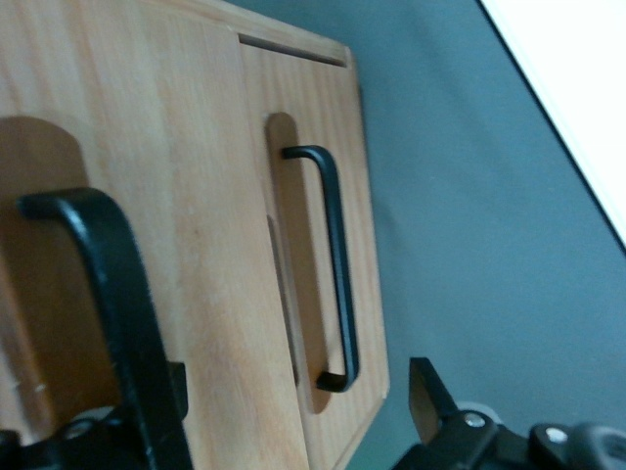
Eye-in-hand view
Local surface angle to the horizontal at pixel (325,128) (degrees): 89
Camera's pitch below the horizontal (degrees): 54
